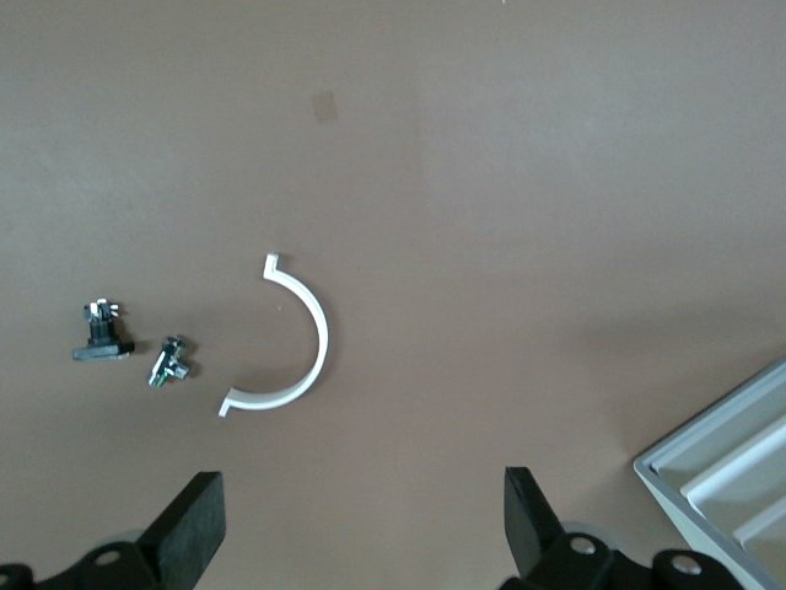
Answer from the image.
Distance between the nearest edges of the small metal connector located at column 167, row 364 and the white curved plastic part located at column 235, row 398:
49 millimeters
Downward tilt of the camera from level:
79°
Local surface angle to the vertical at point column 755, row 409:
43°
